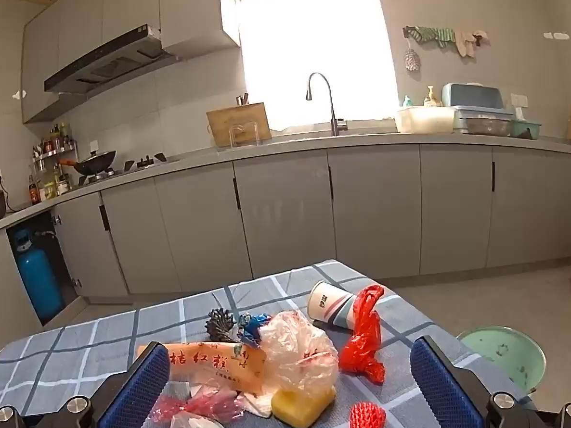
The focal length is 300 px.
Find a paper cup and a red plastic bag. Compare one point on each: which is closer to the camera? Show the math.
Paper cup: pixel (329, 303), depth ≈ 45.2 cm
Red plastic bag: pixel (356, 358), depth ≈ 35.7 cm
Compare the depths: 35.7 < 45.2
Closer: red plastic bag
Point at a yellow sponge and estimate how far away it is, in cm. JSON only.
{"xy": [294, 408], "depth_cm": 29.7}
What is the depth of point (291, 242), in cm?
141.4
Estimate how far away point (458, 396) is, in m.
0.07
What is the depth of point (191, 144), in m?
1.81
